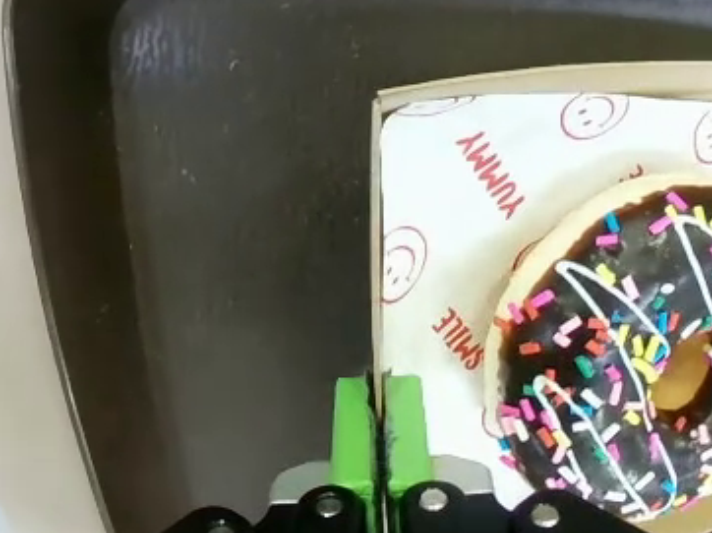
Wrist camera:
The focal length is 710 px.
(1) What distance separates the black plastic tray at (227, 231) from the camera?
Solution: around 202 millimeters
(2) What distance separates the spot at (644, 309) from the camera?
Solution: around 157 millimeters
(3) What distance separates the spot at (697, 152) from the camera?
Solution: around 162 millimeters
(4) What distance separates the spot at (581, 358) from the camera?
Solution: around 158 millimeters
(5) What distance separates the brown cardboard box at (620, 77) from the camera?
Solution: around 149 millimeters
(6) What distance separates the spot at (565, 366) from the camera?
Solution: around 159 millimeters
